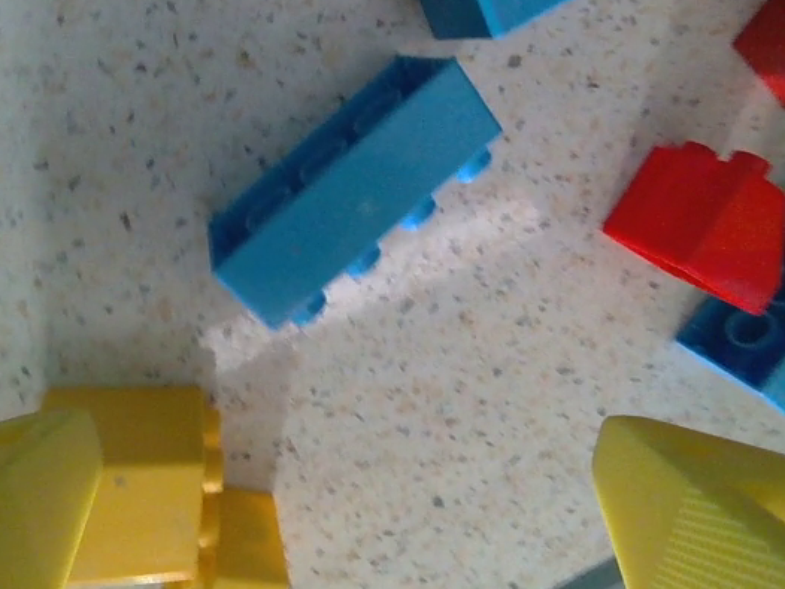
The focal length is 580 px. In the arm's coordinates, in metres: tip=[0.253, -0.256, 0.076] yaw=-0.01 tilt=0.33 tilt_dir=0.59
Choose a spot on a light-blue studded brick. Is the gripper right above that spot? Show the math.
Light-blue studded brick: pixel (352, 190)
Spot straight below the gripper: (301, 341)
Offset right in the picture ≈ 0.010 m
Offset up in the picture ≈ 0.034 m
Picture right, in the arm's axes = (cos(yaw), sin(yaw)) = (cos(-0.01), sin(-0.01)) = (1.000, -0.010)
Picture up, in the arm's axes = (-sin(yaw), cos(yaw)) = (0.010, 1.000)
Move = offset right × picture right + offset up × picture up = 0.010 × (1.000, -0.010) + 0.034 × (0.010, 1.000) = (0.010, 0.034) m
Goal = tip + move = (0.253, -0.256) + (0.010, 0.034) = (0.263, -0.222) m
Length of the move = √(0.010² + 0.034²) = 0.035 m
Lined up (within 0.02 m)? 0.035 ≥ 0.02, so no
